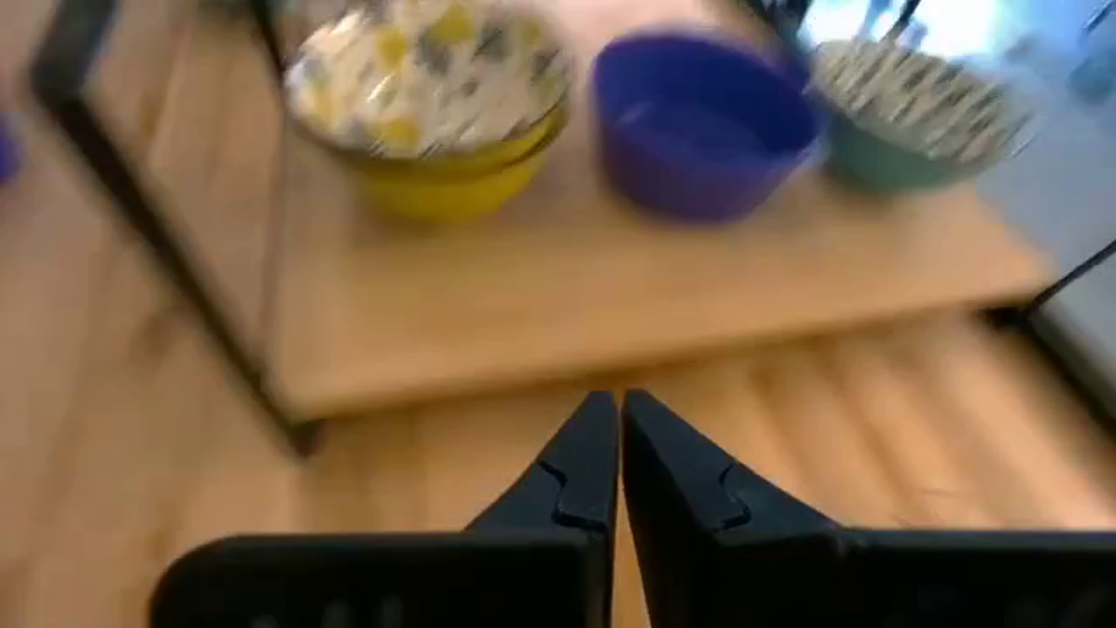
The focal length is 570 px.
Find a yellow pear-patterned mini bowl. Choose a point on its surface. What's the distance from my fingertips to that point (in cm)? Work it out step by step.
Where the fingertips would meet: at (623, 411), depth: about 10.9 cm
Yellow pear-patterned mini bowl: at (428, 79), depth: about 28.3 cm
Ahead = object depth - fingertip depth = 28.3 - 10.9 = 17.4 cm
Right of the fingertips: about -8.2 cm
Down from the fingertips: about -13.7 cm
Total distance = sqrt(ahead^2 + right^2 + down^2) = sqrt(17.4^2 + (-8.2)^2 + (-13.7)^2) = 23.6 cm
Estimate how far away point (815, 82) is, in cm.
30.6
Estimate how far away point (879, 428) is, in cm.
26.7
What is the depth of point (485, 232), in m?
0.28
